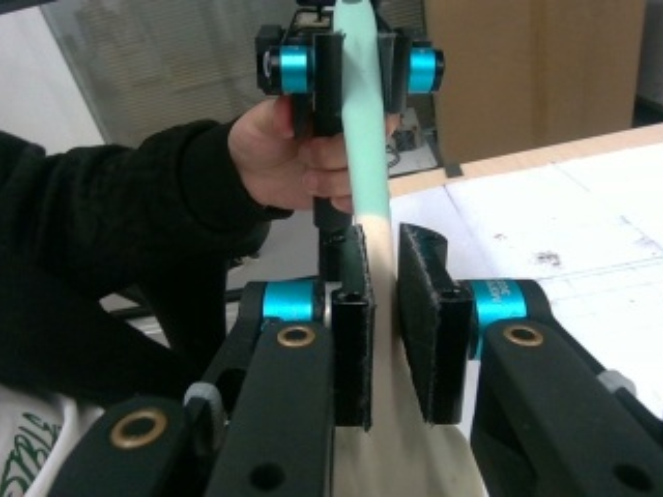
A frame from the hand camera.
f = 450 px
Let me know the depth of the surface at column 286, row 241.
70.6 inches, roughly.

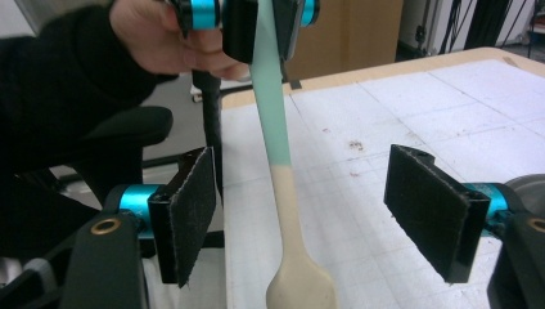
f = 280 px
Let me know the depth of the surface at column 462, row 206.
2.6 inches, roughly.

